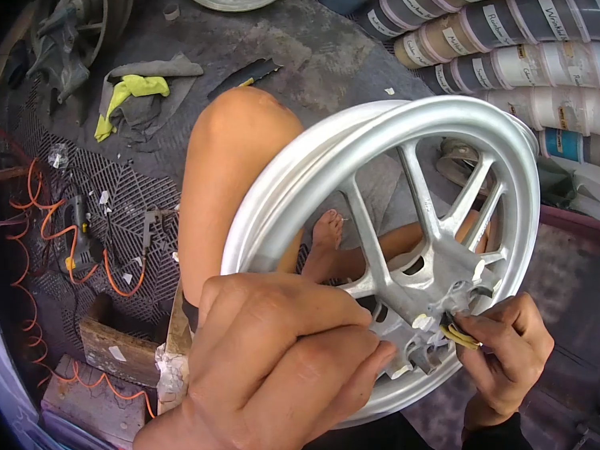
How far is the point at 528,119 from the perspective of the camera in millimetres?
466

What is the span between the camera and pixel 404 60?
2.154ft

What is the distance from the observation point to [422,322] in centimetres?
14.9

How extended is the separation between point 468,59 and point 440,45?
0.355ft

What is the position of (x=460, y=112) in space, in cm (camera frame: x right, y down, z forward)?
(9.7, -7.1, 11.6)

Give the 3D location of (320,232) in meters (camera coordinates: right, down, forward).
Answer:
(0.059, 0.020, 0.703)

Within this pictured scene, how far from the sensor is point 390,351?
8.7 cm

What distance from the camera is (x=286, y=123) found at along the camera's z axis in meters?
0.179

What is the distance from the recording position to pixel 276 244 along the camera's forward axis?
0.116m

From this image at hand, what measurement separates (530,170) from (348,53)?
0.668 metres

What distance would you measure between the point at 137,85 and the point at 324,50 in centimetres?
53.0

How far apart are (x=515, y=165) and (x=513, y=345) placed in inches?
6.75

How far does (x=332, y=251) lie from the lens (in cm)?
71.8

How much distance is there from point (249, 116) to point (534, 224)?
34.1 centimetres

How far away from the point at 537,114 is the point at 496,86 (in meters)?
0.166

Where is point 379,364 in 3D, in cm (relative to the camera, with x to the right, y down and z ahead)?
(3.1, 5.8, 8.5)

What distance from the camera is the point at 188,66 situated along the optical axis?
0.488 m

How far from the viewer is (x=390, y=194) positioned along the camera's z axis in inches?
29.59
